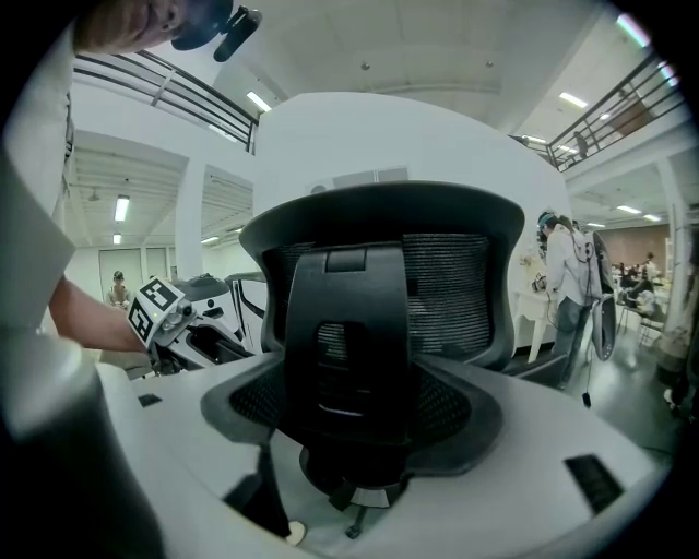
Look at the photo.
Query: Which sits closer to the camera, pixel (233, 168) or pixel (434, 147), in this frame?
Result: pixel (434, 147)
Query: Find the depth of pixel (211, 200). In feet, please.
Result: 8
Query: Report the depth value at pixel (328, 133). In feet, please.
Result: 5
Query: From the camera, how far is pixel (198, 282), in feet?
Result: 3
